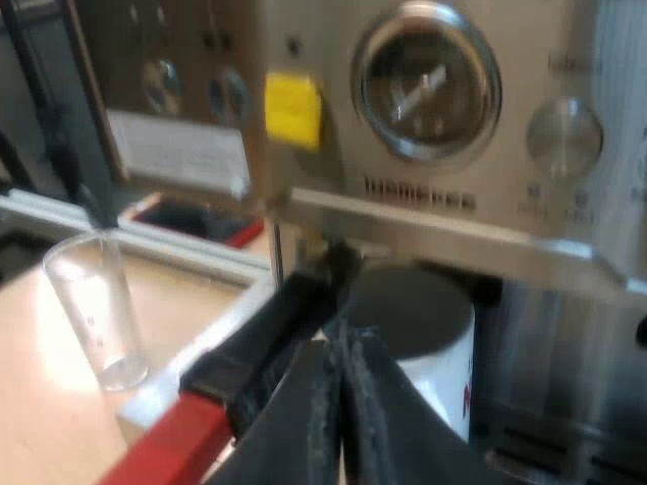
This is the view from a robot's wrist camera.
How much is the distance from the spot at (550, 55) to the pale wooden desk @ (38, 406) in m?

0.462 m

Can you tell how far the pale wooden desk @ (38, 406) is from the camera in m?

0.486 m

Depth to the spot at (425, 29), please. (Unit: m)

0.173 m

Not the pixel distance, the real one: how far is the spot at (425, 29) from the spot at (24, 436) in m?

0.429 m

Roughly how far is the spot at (71, 288) from the spot at (505, 38) in the actual scene in m?

0.364 m

